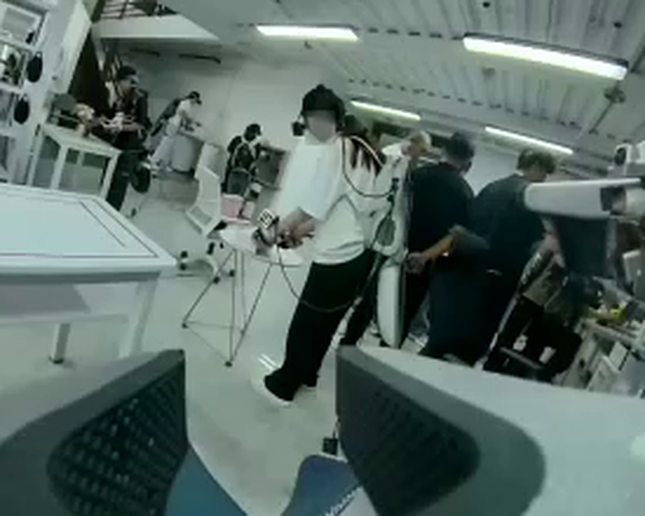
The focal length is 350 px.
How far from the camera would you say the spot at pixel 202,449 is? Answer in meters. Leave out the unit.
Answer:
1.356
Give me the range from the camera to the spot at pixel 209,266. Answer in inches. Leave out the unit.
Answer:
123.2
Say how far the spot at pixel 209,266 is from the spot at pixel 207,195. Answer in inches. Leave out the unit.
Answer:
27.1
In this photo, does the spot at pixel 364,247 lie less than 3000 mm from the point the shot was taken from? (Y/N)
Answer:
Y
